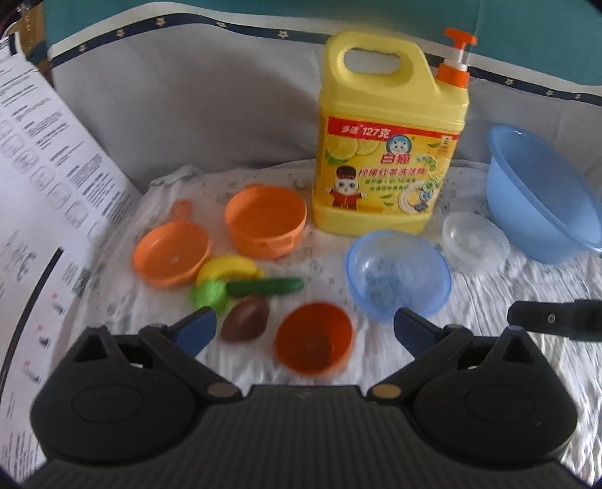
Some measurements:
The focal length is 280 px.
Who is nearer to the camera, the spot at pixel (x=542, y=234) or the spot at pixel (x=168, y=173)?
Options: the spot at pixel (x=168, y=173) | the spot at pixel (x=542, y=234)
the spot at pixel (x=542, y=234)
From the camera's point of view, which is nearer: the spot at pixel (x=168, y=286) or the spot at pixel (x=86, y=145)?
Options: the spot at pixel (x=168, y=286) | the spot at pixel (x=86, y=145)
the spot at pixel (x=168, y=286)
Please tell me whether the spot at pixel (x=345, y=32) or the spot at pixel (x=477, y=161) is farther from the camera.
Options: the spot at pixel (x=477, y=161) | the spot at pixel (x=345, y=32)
the spot at pixel (x=477, y=161)
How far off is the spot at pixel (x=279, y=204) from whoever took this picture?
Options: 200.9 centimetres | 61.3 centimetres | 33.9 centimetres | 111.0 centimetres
33.9 centimetres
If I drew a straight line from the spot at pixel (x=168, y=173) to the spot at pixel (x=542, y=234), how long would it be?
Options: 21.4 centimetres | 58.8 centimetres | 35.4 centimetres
58.8 centimetres
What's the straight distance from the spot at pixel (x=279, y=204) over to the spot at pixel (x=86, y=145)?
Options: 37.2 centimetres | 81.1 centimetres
37.2 centimetres
